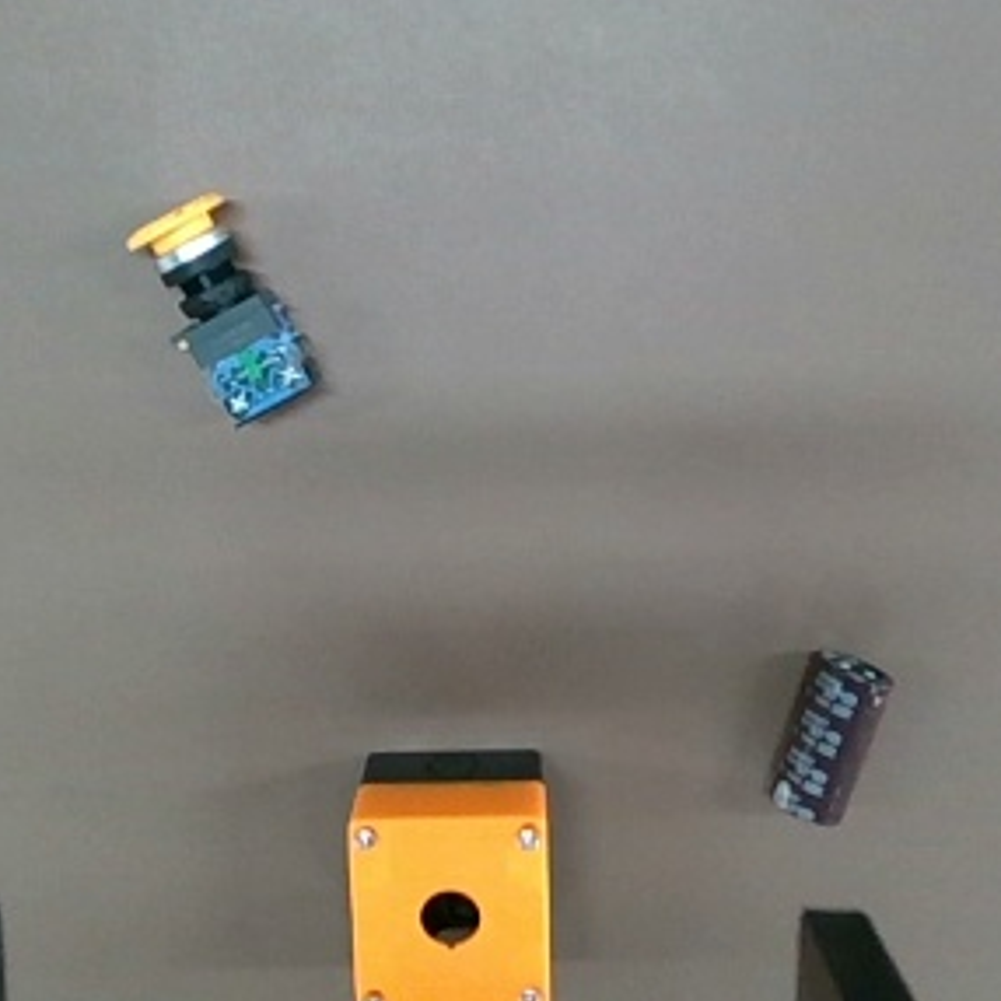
If you average the pixel positions of the black cylinder at (834, 736) and the orange-capped button at (225, 327), is the result to the left or right of the orange-capped button at (225, 327)?
A) right
B) left
A

Which side of the orange-capped button at (225, 327) would I tap, left or right as seen in the image, to move it farther from the black cylinder at (834, 736)?
A) right
B) left
A

